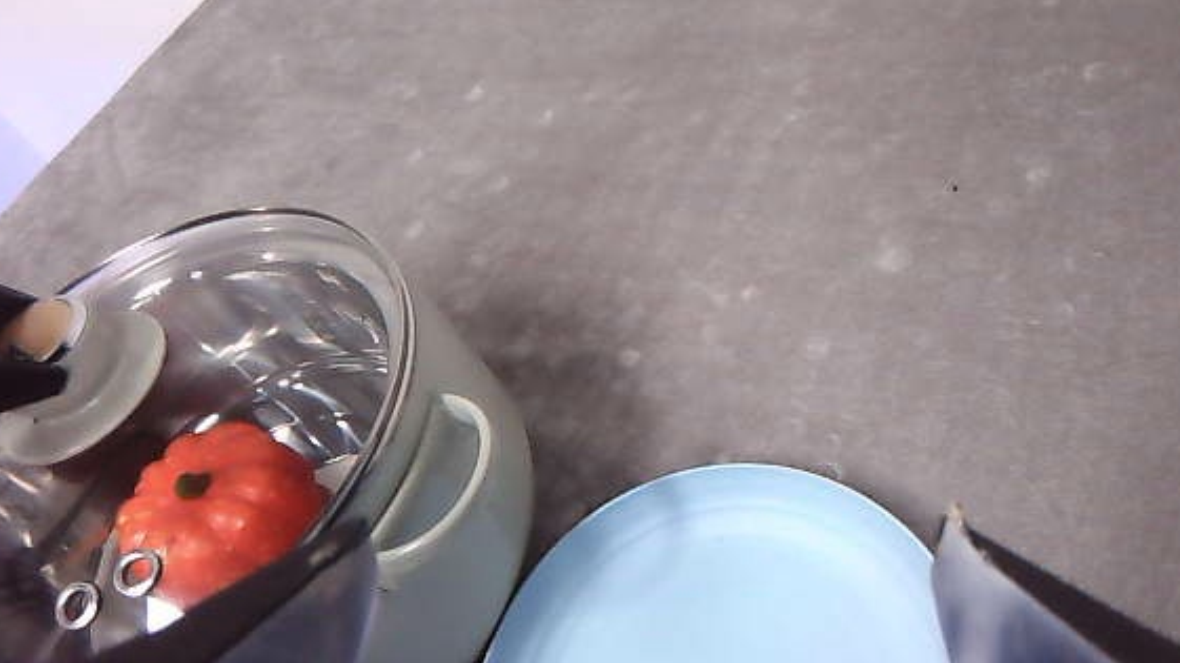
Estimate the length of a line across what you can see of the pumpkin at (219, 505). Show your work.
Real size ≈ 6.6 cm
Edges: (162, 563), (281, 444)
Size in pixels = √((281 − 162)² + (563 − 444)²) = 168 px
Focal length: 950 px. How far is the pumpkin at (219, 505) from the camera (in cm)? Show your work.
Distance = focal length × real size ÷ size in pixels = 950 × 6.6 ÷ 168 = 37.3 cm
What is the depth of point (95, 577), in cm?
41.5
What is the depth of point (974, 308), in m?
0.453
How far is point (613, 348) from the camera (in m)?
0.510
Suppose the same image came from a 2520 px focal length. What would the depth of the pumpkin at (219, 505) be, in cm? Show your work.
Distance = focal length × real size ÷ size in pixels = 2520 × 6.6 ÷ 168 = 99.0 cm
